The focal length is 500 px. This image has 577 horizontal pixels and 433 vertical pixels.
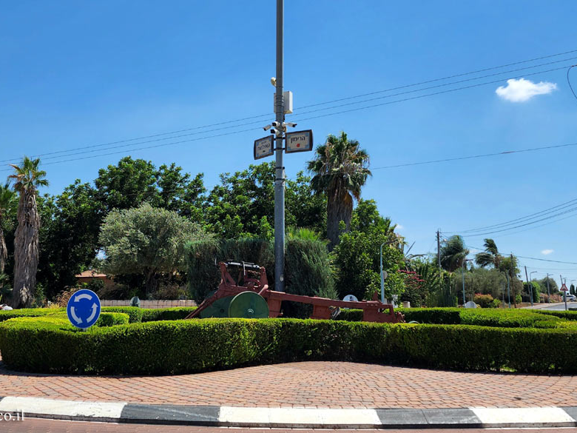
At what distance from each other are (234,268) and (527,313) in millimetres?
11787

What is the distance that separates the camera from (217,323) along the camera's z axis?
9.61 m

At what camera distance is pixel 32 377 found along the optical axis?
8.48 metres

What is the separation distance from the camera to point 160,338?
897 centimetres

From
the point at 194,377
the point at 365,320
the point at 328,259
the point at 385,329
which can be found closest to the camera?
the point at 194,377

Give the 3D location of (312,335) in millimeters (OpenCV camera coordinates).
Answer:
(547, 2708, 11281)

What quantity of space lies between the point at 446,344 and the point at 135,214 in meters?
26.6

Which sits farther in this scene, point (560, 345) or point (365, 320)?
point (365, 320)

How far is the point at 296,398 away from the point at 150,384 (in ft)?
8.18

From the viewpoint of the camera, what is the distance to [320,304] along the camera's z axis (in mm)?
13691

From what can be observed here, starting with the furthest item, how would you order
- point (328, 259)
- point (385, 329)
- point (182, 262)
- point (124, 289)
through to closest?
1. point (124, 289)
2. point (182, 262)
3. point (328, 259)
4. point (385, 329)

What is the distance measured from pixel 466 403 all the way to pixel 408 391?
99cm

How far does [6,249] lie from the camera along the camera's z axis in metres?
35.8

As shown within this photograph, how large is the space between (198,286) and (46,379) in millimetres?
13624

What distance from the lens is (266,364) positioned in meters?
10.6

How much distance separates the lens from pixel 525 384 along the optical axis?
8415 millimetres

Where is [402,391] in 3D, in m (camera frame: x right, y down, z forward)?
(1.76, 2.71, 7.71)

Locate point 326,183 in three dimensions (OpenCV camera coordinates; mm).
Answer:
(2466, -2106, 32125)

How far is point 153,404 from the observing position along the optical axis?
6.58 metres

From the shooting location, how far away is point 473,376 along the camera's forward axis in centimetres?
928

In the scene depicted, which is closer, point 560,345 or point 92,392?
point 92,392

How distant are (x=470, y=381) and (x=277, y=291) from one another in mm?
6360

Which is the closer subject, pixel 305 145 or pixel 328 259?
pixel 305 145
